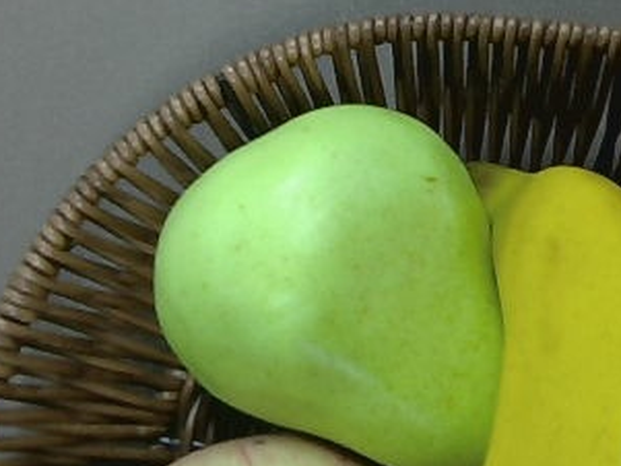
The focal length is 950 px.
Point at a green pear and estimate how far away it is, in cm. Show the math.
Location: (324, 285)
Edges: (290, 428), (410, 116)
Size in pixels = √((410 - 290)² + (428 - 116)²) = 334 px
Actual size ≈ 7.1 cm
Distance = focal length · actual size / size in pixels = 950 · 7.1 / 334 = 20.2 cm
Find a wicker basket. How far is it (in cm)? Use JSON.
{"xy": [77, 403], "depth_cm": 23.3}
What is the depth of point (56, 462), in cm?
22.8
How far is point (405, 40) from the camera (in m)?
0.232
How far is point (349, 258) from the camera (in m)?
0.192
